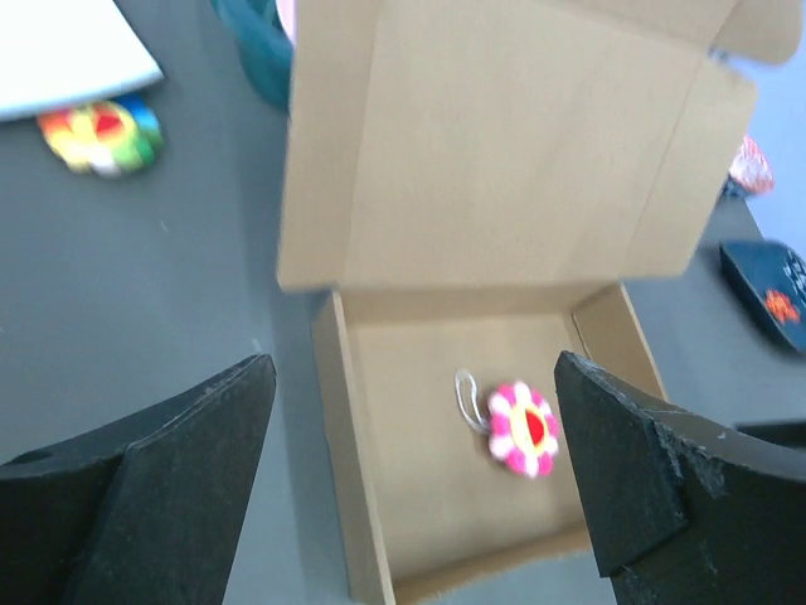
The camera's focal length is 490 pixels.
If the pink flower plush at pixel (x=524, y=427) is the target, which direction of camera turn would worsen the aim, right or left? -> Left.
To get rid of the pink flower plush with a single half-width crop, which side should I cut away, right or left? -> Right.
